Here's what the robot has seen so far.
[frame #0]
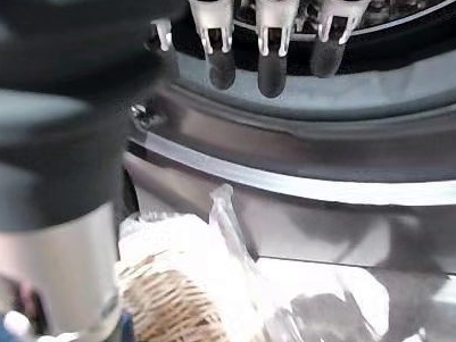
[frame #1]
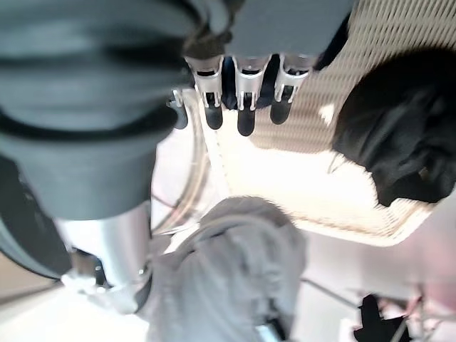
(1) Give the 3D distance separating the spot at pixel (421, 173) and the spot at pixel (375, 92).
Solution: around 11.5 cm
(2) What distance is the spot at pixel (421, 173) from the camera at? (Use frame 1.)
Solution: around 26.2 cm
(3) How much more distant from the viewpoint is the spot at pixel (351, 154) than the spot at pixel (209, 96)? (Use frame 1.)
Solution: around 11.5 cm
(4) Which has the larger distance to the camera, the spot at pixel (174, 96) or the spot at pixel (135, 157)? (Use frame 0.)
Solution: the spot at pixel (135, 157)
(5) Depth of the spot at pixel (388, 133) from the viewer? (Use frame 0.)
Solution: around 25.0 cm
